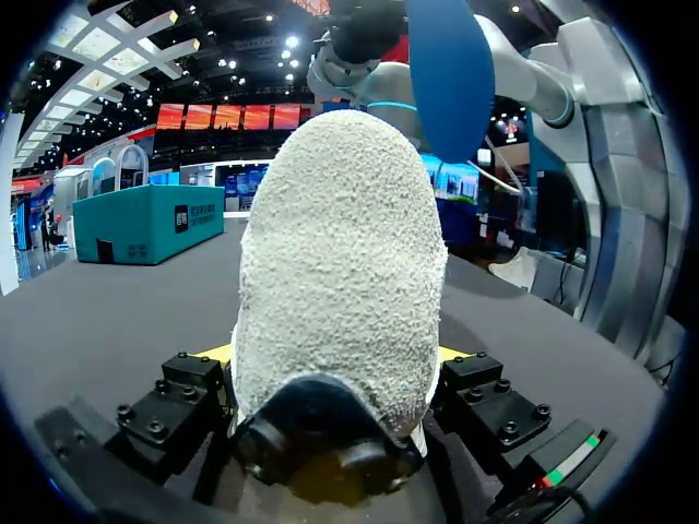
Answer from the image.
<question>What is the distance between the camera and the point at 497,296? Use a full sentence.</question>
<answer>In this image, the depth of the point at 497,296 is roughly 26.5 centimeters.</answer>
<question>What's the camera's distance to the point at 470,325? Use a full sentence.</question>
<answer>From where the picture was taken, the point at 470,325 is about 19.5 centimeters away.</answer>
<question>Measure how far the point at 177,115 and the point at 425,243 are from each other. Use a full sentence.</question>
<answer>The estimated distance from the point at 425,243 to the point at 177,115 is 664.7 centimeters.</answer>
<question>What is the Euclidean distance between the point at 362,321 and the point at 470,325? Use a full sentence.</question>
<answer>A string stretched from the point at 362,321 to the point at 470,325 would measure 19.2 centimeters.</answer>
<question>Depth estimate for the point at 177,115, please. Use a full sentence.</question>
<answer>The point at 177,115 has a depth from the camera of 377.7 centimeters.</answer>
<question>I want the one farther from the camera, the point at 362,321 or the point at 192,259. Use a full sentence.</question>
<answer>Ranking the point at 362,321 and the point at 192,259 by depth, the farther comes out as the point at 192,259.</answer>
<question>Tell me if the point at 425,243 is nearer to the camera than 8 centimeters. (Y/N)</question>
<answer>Y.</answer>
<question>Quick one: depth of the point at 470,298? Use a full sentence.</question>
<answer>In camera coordinates, the point at 470,298 has a depth of 26.0 centimeters.</answer>
